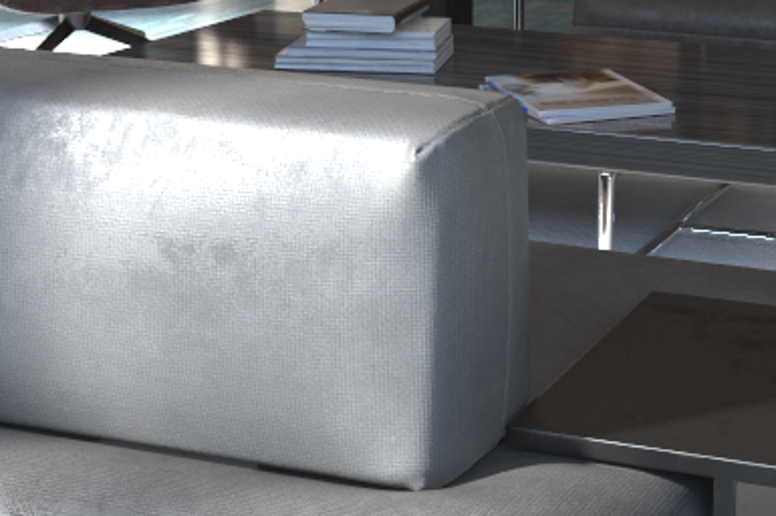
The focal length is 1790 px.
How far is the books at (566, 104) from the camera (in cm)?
331.1
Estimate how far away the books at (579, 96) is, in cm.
331.7
